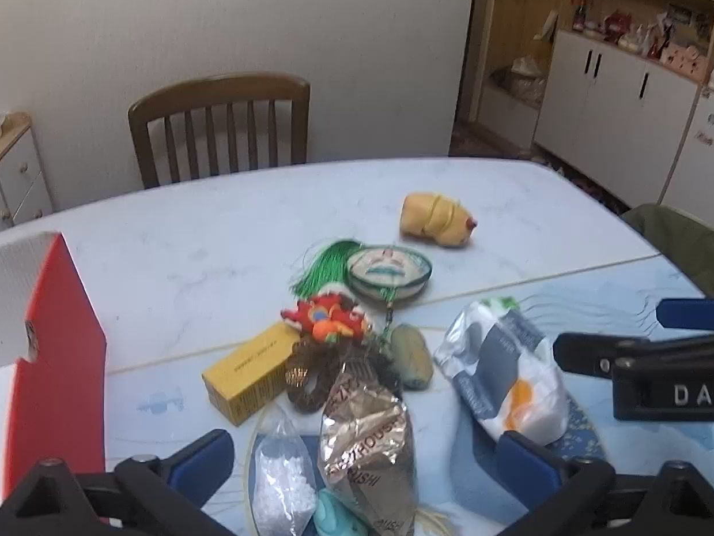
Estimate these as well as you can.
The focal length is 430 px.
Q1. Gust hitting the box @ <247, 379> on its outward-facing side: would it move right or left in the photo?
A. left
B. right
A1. B. right

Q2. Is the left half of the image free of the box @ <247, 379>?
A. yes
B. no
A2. B. no

